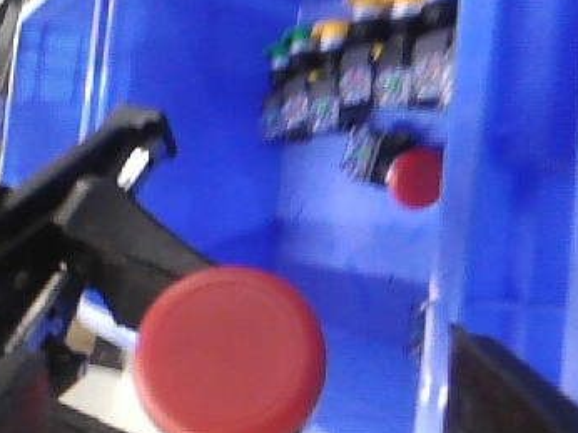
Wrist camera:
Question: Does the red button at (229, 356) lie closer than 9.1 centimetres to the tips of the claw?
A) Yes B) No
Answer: A

